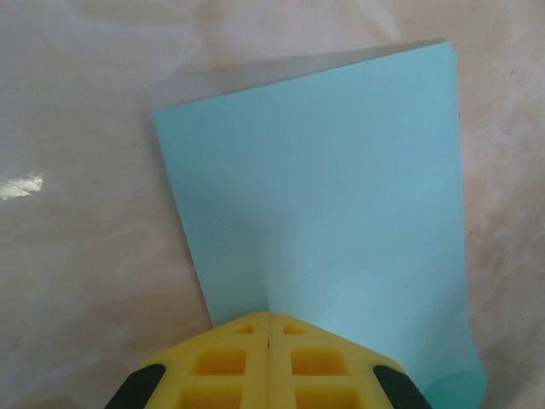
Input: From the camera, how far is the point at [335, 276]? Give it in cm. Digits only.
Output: 10.2
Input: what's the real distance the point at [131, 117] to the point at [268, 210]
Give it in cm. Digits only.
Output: 3.9
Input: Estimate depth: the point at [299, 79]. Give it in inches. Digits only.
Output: 3.3
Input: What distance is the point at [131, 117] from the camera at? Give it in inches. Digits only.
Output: 2.8
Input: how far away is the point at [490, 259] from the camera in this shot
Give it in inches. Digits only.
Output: 5.2
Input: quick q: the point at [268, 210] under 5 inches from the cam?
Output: yep
